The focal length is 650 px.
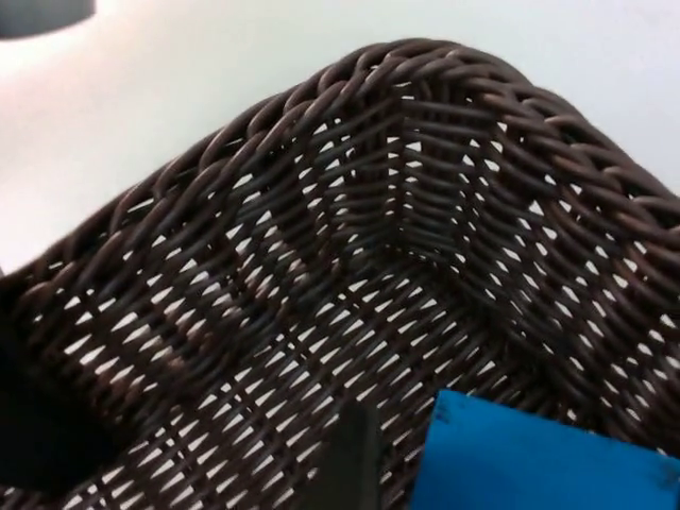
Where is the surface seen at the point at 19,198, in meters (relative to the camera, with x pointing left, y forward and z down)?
(0.201, 0.411, -0.047)

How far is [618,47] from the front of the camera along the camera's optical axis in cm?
43.2

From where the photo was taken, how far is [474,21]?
445 mm

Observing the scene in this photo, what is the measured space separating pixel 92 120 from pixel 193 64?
7.7 cm

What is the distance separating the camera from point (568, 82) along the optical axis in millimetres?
423

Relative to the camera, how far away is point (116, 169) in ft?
1.36

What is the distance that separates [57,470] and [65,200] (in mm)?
269

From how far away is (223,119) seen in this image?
1.393ft

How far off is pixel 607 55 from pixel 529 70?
0.171ft

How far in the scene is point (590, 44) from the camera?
43.3 cm

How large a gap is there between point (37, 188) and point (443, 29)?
0.29m

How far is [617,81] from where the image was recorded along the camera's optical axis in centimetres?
42.2

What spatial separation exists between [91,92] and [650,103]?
14.33 inches

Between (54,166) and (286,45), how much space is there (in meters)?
0.17

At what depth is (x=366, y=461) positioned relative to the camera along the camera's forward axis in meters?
0.09

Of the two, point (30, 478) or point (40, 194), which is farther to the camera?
point (40, 194)

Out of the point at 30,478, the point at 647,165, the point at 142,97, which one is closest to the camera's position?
the point at 30,478

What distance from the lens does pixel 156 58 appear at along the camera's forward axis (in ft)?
1.46

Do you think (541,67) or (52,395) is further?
(541,67)

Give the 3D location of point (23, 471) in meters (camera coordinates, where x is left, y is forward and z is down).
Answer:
(0.081, 0.169, 0.051)

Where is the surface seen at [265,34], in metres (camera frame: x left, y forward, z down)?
(0.051, 0.449, -0.165)

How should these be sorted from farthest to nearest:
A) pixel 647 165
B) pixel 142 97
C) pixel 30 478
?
pixel 142 97, pixel 647 165, pixel 30 478
